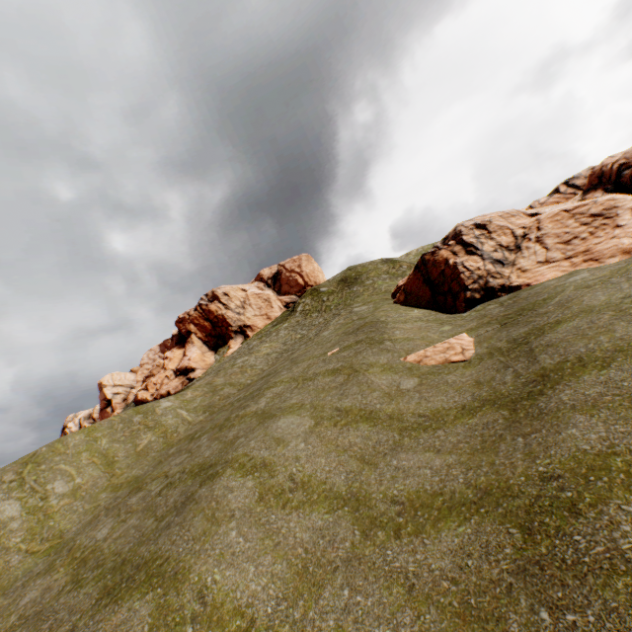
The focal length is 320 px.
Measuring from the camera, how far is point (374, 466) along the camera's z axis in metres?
8.42

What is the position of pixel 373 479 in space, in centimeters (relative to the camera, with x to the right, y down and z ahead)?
(145, 411, 794)

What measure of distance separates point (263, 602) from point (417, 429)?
5.52 metres

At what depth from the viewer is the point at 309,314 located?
1593 inches

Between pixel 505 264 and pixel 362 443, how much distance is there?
51.4ft

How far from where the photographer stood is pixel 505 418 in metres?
7.41

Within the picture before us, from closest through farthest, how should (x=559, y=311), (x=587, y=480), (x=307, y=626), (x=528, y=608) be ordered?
(x=528, y=608)
(x=587, y=480)
(x=307, y=626)
(x=559, y=311)

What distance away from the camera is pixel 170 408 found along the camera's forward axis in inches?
909

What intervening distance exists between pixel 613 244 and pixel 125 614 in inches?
793

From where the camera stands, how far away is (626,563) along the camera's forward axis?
11.8 feet

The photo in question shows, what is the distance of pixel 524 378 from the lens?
27.3ft

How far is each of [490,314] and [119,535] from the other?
17.2m

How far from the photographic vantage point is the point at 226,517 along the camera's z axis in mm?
7984

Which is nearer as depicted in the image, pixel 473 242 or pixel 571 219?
pixel 571 219

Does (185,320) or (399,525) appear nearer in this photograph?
(399,525)

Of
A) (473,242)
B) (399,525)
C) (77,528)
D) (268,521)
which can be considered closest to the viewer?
(399,525)

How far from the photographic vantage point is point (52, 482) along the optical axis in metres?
15.9

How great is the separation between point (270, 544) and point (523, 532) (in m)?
5.02

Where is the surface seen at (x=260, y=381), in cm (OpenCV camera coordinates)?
(-390, 459, 2211)

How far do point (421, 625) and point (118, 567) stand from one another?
831 centimetres

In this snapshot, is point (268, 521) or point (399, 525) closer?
point (399, 525)

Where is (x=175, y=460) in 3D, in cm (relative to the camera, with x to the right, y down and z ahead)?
(-659, 677, 1479)

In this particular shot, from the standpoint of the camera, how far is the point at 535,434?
631cm
